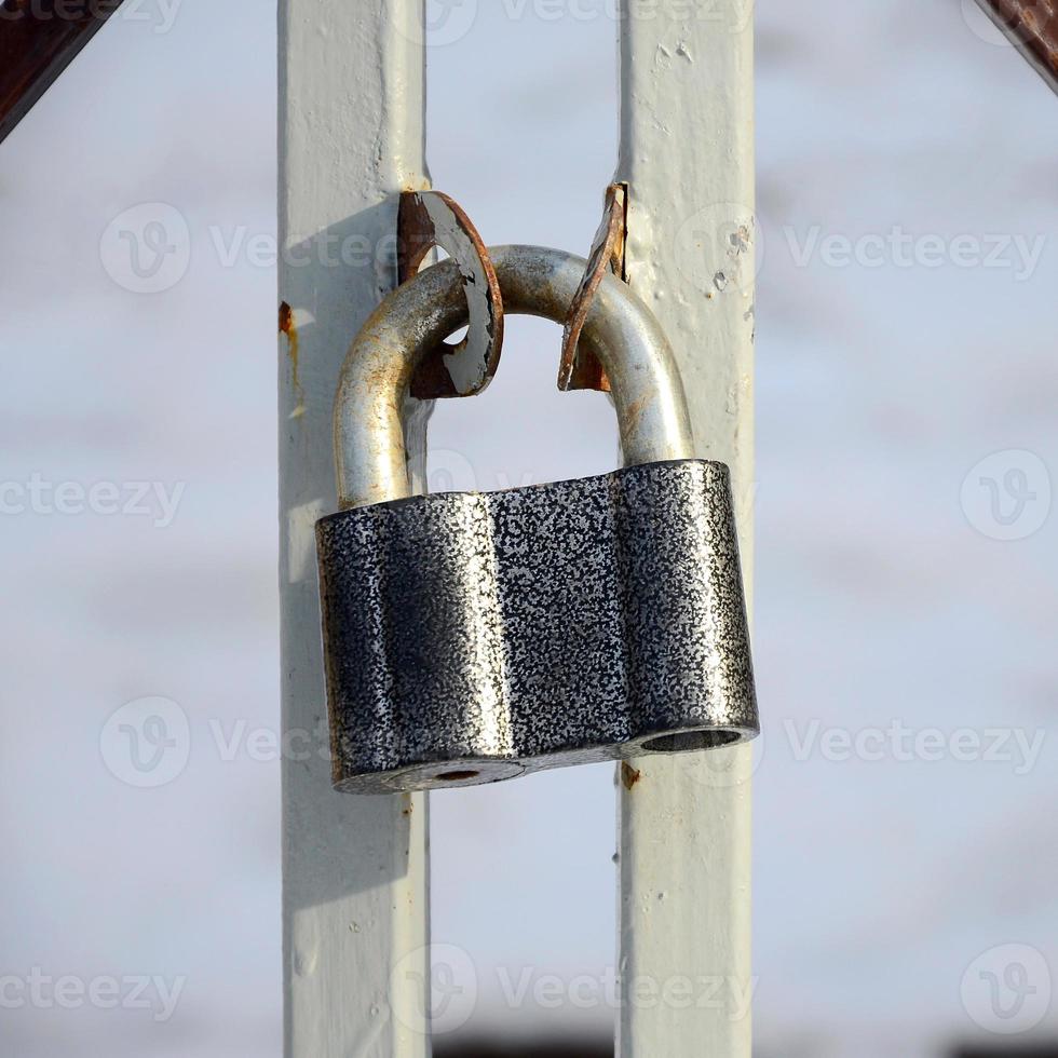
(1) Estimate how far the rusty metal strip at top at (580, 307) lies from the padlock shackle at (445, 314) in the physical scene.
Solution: 35 mm.
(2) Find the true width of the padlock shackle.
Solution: 64 mm.
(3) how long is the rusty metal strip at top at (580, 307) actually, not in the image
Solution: 41 mm.
